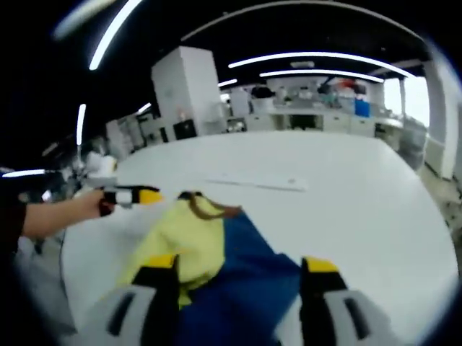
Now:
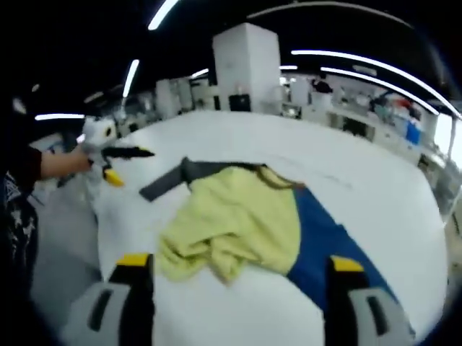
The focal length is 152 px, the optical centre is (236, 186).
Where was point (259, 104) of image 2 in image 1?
[203, 127]
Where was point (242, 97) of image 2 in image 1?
[186, 123]
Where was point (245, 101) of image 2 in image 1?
[189, 127]
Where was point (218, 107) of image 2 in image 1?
[165, 139]
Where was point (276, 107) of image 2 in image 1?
[220, 124]
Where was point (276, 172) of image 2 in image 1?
[210, 199]
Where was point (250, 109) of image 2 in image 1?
[195, 134]
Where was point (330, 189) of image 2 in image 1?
[274, 201]
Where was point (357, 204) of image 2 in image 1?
[312, 208]
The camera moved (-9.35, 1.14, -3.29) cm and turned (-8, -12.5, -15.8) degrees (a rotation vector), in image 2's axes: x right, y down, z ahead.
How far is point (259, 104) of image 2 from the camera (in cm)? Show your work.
Match in image 1: (203, 127)
Lens distortion: too large to triangulate
Depth by eye ≈ 257.3 cm
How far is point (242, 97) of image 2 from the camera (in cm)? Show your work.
Match in image 1: (186, 123)
Lens distortion: too large to triangulate
Depth by eye ≈ 237.3 cm
